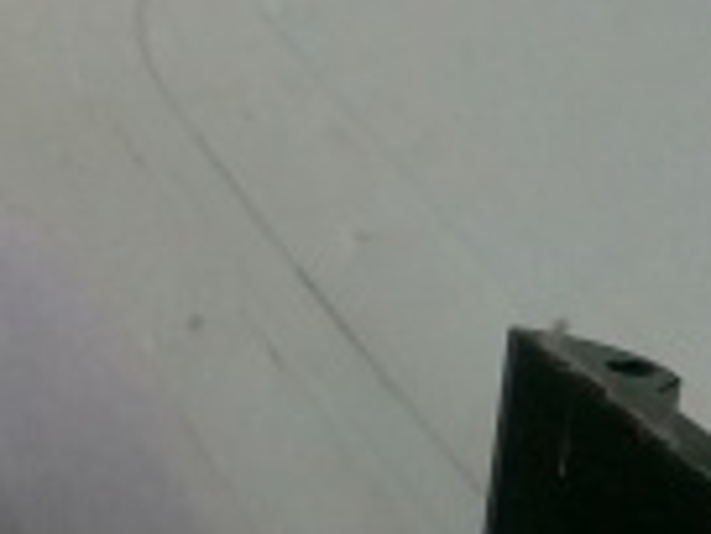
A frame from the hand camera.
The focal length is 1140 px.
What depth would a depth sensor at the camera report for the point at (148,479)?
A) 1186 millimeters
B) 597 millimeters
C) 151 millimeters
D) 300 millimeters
C)
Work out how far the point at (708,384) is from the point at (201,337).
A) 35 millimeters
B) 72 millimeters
B)
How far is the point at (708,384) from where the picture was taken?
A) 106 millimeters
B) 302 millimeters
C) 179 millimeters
C)
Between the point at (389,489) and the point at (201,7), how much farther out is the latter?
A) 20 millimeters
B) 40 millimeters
B)
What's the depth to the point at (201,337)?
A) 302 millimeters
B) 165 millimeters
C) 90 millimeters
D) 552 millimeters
B)
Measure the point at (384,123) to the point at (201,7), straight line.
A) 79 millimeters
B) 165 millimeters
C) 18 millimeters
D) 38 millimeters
D)
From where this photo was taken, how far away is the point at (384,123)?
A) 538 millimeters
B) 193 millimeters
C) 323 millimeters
B)
